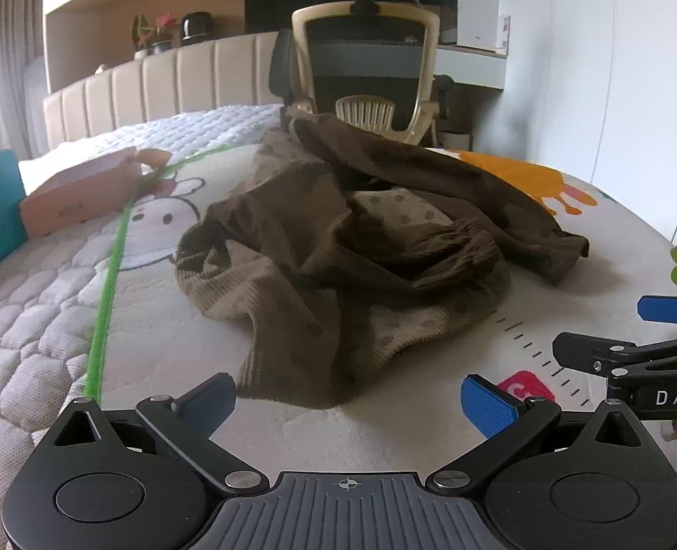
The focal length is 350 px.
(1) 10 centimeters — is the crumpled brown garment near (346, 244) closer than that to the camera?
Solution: No
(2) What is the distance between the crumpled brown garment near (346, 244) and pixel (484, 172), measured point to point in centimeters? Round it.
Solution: ~18 centimeters
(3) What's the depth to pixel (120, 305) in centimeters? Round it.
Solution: About 26 centimeters.
